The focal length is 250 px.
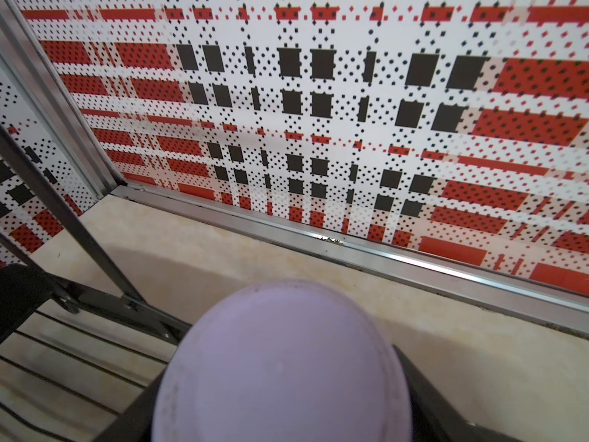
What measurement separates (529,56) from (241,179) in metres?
0.299

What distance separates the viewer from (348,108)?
236 mm

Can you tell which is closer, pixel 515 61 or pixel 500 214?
pixel 515 61

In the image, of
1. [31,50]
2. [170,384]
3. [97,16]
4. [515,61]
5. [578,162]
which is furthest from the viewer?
[31,50]

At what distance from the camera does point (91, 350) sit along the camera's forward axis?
21.0 cm

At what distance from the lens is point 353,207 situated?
31.9 cm

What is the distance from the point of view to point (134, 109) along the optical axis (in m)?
0.319

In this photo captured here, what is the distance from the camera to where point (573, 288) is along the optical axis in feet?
0.910

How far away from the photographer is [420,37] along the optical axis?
0.183 meters

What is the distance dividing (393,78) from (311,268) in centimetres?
18.6

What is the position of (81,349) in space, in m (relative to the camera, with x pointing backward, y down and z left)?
(-0.211, 0.104, 0.185)

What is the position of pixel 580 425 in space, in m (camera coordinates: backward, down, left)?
(-0.182, 0.137, -0.203)

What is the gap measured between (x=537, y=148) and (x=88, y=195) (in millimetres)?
586

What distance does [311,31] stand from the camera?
20.2cm

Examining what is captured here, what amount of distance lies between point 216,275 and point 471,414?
24.4 centimetres

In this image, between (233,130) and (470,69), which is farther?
(233,130)

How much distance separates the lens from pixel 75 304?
222mm

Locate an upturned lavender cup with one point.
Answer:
(279,362)
